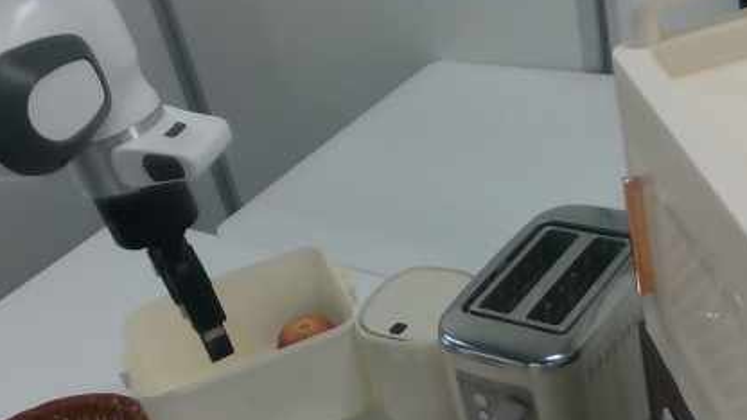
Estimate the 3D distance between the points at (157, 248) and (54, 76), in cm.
18.3
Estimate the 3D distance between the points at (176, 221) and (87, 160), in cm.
8.8
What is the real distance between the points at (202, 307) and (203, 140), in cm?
22.2
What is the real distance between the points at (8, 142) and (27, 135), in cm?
1.4
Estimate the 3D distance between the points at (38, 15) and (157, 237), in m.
0.199
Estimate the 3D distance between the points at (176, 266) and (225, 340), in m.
0.081
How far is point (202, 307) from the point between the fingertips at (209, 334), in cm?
4.4
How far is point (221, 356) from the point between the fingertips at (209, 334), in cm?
5.6
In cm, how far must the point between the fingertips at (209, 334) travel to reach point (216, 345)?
6.0
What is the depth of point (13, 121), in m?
0.724
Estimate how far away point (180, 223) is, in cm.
88.3
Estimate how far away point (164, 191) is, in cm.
86.6
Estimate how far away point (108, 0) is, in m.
0.810
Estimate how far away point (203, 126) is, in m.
0.843
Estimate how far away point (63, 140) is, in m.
0.751
